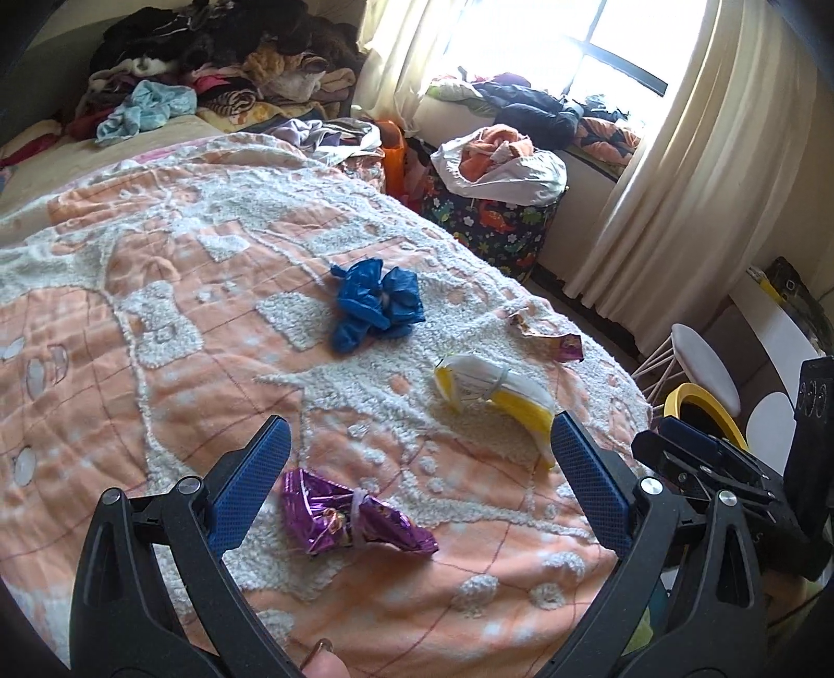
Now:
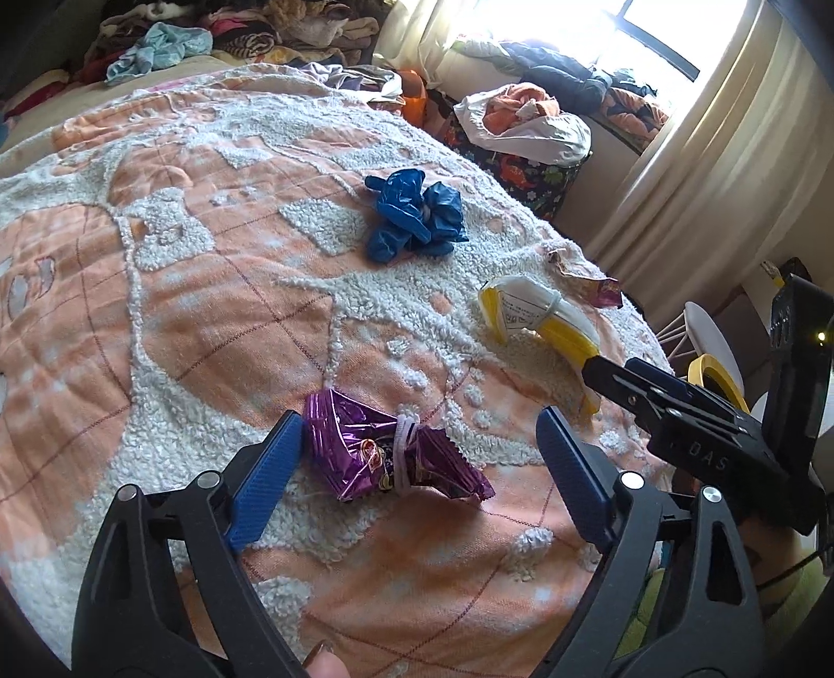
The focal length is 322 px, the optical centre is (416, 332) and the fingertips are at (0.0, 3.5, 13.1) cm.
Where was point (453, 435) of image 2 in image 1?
[409, 500]
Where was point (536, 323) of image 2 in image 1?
[487, 394]
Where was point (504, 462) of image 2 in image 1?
[457, 520]
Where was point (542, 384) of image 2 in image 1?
[496, 448]
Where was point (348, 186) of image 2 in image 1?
[316, 276]
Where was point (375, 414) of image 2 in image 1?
[336, 488]
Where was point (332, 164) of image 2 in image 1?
[303, 250]
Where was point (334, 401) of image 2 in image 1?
[304, 479]
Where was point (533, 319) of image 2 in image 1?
[484, 392]
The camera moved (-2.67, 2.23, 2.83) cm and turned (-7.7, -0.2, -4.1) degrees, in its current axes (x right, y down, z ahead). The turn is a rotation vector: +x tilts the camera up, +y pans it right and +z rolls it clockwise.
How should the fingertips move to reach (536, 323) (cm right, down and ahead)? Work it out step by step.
Match in image 1: (487, 394)
Lens distortion: too large to triangulate
Depth by eye: about 18.2 cm
Right of the camera: about 7.2 cm
Down from the camera: about -0.6 cm
Offset = (right, down, depth) - fingertips = (7.2, -0.6, 18.2) - (0.0, 3.5, 13.1) = (7.2, -4.1, 5.1) cm
Would the fingertips close on that exact spot? no
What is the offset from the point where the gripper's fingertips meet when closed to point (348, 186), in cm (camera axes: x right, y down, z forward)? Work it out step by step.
Match in image 1: (316, 276)
Lens distortion: too large to triangulate
Depth by eye: about 21.6 cm
Right of the camera: about -5.0 cm
Down from the camera: about -10.7 cm
Offset = (right, down, depth) - fingertips = (-5.0, -10.7, 21.6) - (0.0, 3.5, 13.1) = (-5.0, -14.2, 8.5) cm
Would the fingertips close on that exact spot? no
